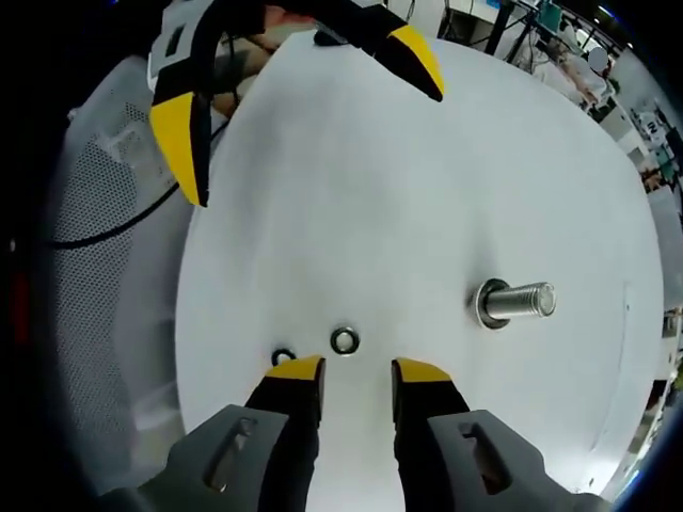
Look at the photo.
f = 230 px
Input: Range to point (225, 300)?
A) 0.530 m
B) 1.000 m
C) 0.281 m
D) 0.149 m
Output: D) 0.149 m
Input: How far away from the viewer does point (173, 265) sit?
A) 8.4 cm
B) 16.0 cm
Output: B) 16.0 cm
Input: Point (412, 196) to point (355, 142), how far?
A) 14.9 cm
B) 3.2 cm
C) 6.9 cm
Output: C) 6.9 cm
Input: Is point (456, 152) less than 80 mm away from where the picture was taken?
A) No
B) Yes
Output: A) No
